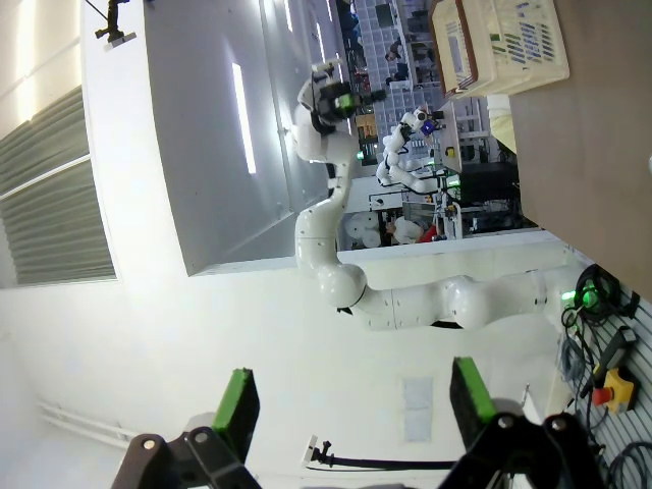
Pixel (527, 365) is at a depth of 187.0 centimeters.
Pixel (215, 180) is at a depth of 266.4 centimeters.
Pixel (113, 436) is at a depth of 285.4 centimeters.
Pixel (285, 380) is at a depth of 221.6 centimeters.
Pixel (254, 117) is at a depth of 330.9 centimeters.
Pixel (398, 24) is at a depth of 514.9 centimeters.
